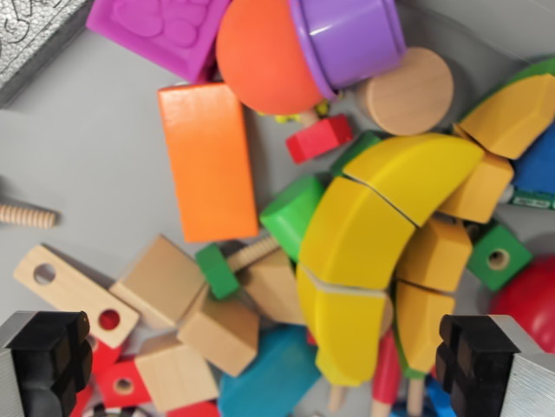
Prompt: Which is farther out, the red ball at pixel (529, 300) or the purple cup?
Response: The red ball.

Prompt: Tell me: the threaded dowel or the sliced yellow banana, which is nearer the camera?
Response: The sliced yellow banana.

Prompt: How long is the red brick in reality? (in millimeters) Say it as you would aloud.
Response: Thirty-five millimetres.

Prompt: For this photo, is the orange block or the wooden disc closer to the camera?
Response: The wooden disc.

